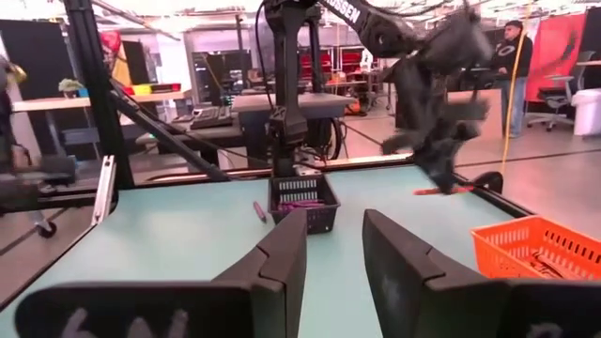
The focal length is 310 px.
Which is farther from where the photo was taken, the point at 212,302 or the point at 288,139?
the point at 288,139

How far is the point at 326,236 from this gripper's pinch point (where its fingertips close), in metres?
0.389

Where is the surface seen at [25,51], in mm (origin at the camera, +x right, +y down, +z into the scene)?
(-2525, -1086, 2717)

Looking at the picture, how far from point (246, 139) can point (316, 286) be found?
805mm

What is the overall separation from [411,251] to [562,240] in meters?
0.418

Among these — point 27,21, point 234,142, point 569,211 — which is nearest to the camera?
point 234,142

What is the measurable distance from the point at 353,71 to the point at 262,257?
15.791 feet

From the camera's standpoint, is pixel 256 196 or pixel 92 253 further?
pixel 256 196

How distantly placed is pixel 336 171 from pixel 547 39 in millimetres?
4741

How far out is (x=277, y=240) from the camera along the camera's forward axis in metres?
0.078

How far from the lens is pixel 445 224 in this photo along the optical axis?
0.500 meters

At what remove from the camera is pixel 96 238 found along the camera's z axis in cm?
51.5

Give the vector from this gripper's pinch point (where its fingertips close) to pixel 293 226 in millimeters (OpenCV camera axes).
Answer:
(-14, -2, -21)

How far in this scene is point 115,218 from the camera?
588 millimetres

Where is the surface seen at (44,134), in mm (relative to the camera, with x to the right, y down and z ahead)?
(-2435, -342, 2804)

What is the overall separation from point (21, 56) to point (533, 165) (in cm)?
517.4

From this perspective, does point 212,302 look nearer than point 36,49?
Yes

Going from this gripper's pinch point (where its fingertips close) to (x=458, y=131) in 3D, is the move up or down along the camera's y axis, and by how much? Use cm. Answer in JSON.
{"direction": "up", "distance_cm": 7.7}

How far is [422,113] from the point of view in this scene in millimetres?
441

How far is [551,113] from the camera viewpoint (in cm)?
456.3

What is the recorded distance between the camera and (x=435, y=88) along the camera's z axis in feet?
1.465

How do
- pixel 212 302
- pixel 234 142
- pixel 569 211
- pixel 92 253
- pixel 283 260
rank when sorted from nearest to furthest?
pixel 212 302, pixel 283 260, pixel 92 253, pixel 234 142, pixel 569 211

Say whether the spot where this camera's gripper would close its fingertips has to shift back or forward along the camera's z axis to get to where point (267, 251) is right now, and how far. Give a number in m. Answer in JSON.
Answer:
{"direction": "back", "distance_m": 0.037}

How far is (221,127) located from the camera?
3.777 ft

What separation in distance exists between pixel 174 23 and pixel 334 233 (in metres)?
4.269

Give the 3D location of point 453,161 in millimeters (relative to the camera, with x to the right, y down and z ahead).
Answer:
(225, -14, 461)

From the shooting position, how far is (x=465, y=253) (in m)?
0.422
